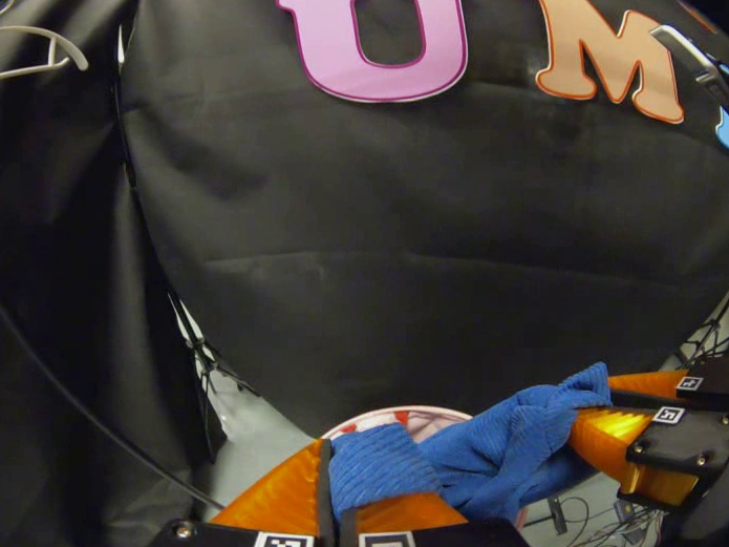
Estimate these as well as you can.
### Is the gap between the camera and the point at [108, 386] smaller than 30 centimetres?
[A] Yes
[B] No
B

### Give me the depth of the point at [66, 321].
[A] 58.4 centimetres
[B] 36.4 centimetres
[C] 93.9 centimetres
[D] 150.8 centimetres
B

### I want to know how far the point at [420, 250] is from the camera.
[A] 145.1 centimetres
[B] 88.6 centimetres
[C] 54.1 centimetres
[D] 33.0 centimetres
C

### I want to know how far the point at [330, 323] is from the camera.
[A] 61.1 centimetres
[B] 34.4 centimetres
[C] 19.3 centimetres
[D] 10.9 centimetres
A

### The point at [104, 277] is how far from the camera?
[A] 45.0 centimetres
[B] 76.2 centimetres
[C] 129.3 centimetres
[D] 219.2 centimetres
A

